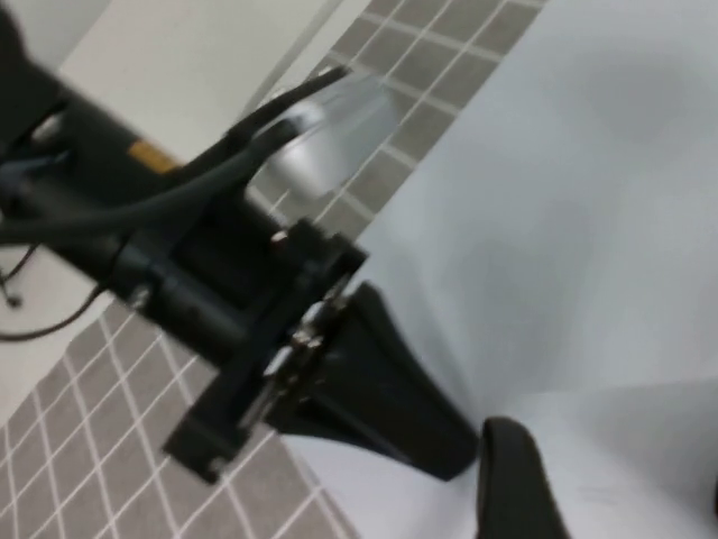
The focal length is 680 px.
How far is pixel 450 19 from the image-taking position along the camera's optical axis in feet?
1.504

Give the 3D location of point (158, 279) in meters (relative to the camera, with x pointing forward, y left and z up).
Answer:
(0.214, 0.062, 0.002)

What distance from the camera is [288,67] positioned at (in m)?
0.580

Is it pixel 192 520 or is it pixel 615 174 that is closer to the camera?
pixel 615 174

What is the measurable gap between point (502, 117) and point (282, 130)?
0.210 metres

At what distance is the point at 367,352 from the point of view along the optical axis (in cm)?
24.0

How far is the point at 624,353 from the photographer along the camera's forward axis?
0.757 feet

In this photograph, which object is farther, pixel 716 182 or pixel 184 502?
pixel 184 502

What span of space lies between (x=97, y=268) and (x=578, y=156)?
220 millimetres

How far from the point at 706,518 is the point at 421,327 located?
162 mm

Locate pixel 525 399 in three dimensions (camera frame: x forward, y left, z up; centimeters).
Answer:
(25.3, -6.3, -4.3)

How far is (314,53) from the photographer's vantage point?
0.551 meters

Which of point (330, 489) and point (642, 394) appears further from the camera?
point (330, 489)

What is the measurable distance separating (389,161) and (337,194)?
41 mm

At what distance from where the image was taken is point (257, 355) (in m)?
0.209

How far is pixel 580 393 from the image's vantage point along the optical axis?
236mm

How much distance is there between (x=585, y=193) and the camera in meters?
0.296

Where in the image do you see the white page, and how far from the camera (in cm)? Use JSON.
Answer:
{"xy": [606, 225], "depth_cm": 26.8}
